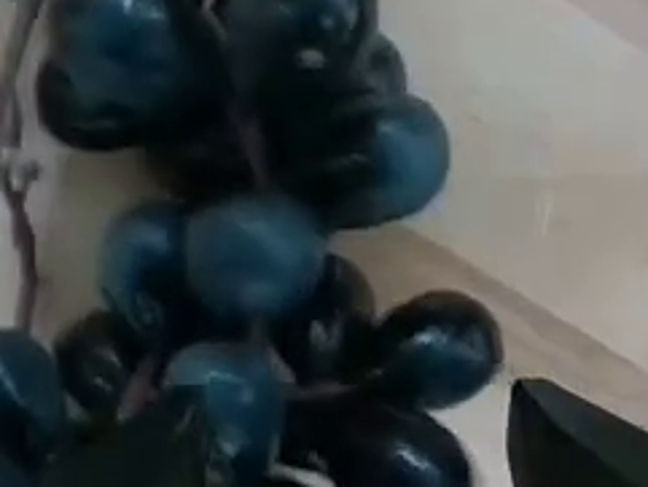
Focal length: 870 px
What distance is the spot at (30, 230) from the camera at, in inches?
5.9 in
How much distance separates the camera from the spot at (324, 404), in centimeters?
11.4 cm
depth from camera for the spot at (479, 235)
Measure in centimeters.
14.9 cm
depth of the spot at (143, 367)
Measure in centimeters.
12.8 cm
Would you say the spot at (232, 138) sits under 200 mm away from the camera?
yes
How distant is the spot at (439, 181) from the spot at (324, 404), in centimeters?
3.2 cm
